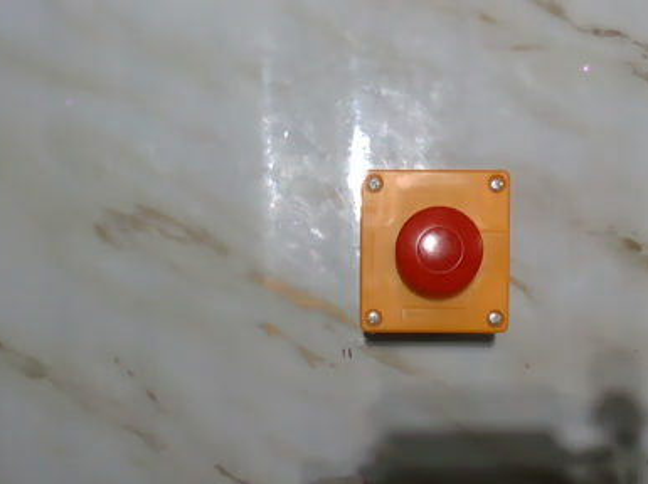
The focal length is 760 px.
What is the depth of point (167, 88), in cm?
42.9
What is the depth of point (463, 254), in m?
0.347
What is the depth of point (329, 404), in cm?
43.3
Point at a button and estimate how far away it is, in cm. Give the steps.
Location: (438, 242)
Endpoints: (439, 207), (439, 296)
Size in pixels = 296 − 207 = 89 px
Physical size ≈ 4.1 cm
Distance = focal length × physical size ÷ size in pixels = 760 × 4.1 ÷ 89 = 35.0 cm
